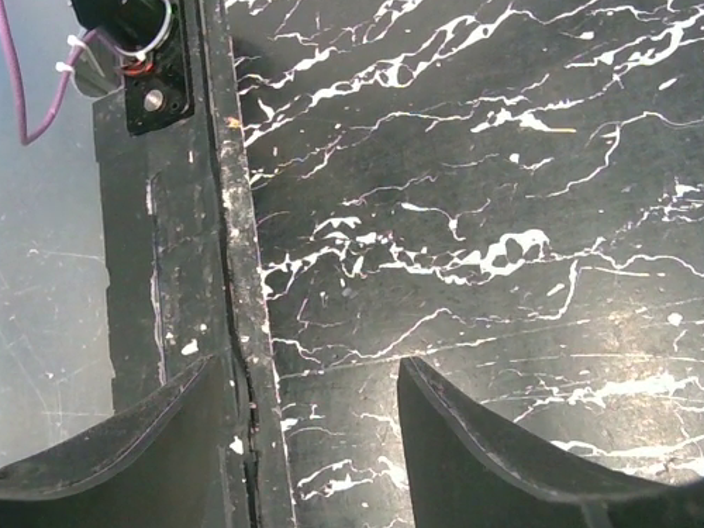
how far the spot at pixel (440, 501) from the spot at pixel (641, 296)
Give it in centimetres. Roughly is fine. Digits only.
28
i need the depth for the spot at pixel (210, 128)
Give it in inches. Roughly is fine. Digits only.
19
